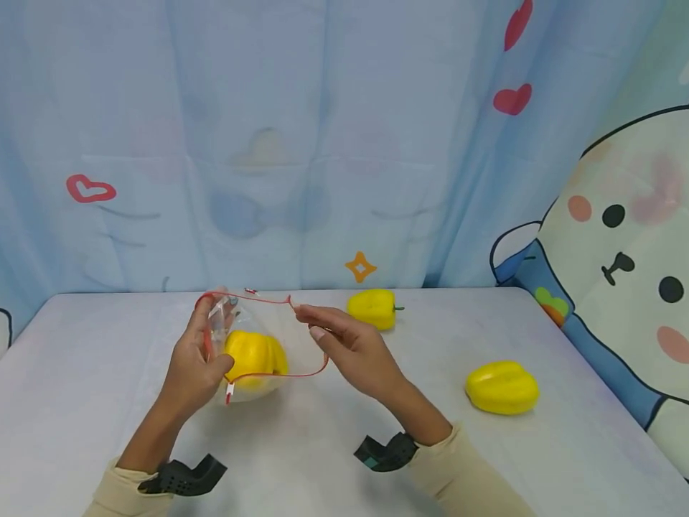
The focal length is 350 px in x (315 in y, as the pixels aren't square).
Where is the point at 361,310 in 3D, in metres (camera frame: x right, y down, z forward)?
(0.029, 0.103, 0.640)

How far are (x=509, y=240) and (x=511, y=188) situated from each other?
11.6cm

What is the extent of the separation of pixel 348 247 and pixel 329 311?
0.299 metres

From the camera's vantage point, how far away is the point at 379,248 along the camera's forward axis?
706mm

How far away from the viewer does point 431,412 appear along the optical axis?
0.376 meters

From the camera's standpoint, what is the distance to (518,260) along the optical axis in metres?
0.793

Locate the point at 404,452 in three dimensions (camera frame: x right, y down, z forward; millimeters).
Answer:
(61, 221, 371)

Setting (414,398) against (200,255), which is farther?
(200,255)

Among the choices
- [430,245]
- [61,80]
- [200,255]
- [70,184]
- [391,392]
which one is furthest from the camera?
[430,245]

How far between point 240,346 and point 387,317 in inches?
11.70

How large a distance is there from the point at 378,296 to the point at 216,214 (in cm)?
33.0

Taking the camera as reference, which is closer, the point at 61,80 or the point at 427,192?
the point at 61,80

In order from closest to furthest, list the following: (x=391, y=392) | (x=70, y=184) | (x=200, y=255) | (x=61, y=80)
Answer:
(x=391, y=392), (x=61, y=80), (x=70, y=184), (x=200, y=255)

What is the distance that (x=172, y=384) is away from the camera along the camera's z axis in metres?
0.349

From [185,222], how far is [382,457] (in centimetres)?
48.6

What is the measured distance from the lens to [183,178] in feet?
1.736

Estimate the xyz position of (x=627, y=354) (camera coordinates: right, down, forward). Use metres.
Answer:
(0.434, 0.164, 0.594)

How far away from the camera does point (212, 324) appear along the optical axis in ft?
1.363

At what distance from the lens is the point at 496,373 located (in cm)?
54.1

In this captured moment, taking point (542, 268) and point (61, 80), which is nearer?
point (61, 80)

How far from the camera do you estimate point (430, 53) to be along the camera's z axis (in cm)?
45.6

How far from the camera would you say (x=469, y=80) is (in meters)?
0.487

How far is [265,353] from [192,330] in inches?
4.21
